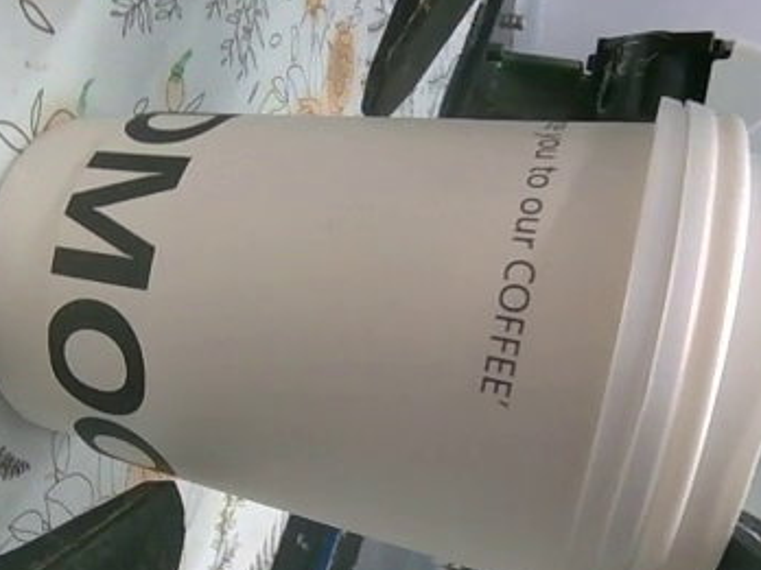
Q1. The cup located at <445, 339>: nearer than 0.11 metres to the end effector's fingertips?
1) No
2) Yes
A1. 2) Yes

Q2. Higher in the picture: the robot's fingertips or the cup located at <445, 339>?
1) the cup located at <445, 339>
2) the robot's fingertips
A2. 1) the cup located at <445, 339>

